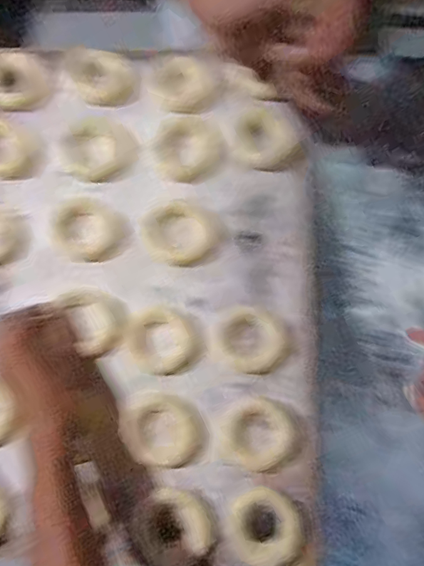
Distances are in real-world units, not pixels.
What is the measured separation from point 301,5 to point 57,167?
1.046ft

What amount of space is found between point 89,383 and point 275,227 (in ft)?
0.900

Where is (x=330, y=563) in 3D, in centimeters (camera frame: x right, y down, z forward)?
(11.8, 28.3, 45.1)

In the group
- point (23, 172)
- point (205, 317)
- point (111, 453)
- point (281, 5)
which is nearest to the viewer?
point (281, 5)

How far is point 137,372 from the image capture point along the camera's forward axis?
18.75 inches

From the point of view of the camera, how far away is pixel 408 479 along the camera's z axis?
1.579 feet

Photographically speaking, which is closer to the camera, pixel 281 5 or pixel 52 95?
pixel 281 5

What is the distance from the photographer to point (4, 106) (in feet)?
1.813

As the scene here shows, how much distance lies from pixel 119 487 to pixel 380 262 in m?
0.377

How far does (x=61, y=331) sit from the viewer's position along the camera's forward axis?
473mm

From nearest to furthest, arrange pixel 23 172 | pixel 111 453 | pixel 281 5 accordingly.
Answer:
pixel 281 5, pixel 111 453, pixel 23 172

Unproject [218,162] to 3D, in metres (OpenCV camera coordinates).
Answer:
(0.007, -0.142, 0.543)

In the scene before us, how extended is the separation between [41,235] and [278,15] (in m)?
0.330

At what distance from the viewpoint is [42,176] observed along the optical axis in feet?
1.783

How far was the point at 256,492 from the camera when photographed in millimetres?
456

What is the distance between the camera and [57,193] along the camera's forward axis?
53.6 centimetres

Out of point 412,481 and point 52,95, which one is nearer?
point 412,481

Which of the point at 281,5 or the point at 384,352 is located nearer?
the point at 281,5

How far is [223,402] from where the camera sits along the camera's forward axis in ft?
1.568

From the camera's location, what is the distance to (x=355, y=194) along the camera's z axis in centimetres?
55.8

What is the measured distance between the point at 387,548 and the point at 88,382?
0.351 meters

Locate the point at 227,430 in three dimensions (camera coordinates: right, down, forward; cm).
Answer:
(1.5, 15.6, 47.2)

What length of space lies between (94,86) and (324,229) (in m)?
0.336
